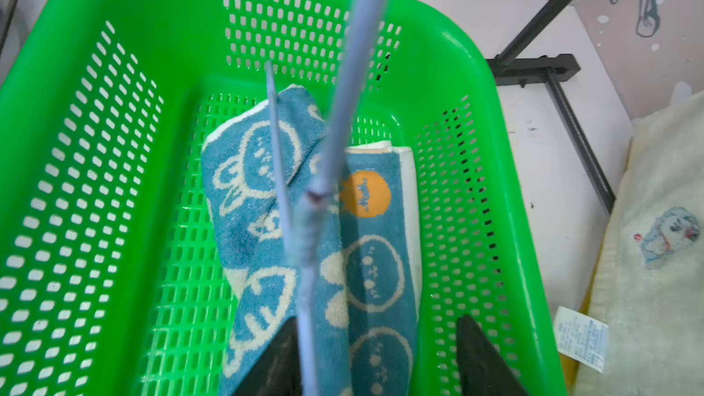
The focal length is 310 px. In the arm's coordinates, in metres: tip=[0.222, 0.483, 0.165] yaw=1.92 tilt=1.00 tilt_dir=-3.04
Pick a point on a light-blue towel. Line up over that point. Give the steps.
Light-blue towel: at (369, 249)
Spot straight below the gripper: (323, 331)
Error right in the image ≈ 0.038 m
Error up in the image ≈ 0.052 m
Image right, in the arm's axes = (cos(yaw), sin(yaw)) = (cos(1.92), sin(1.92)) = (-0.342, 0.940)
Image up, in the arm's axes = (-sin(yaw), cos(yaw)) = (-0.940, -0.342)
Move = error right × image right + error up × image up = 0.038 × (-0.342, 0.940) + 0.052 × (-0.940, -0.342) = (-0.062, 0.018) m
Goal = tip + move = (0.222, 0.483) + (-0.062, 0.018) = (0.160, 0.501) m
Length of the move = √((-0.062)² + 0.018²) = 0.065 m
Lined up already (within 0.02 m)? 0.065 ≥ 0.02, so no
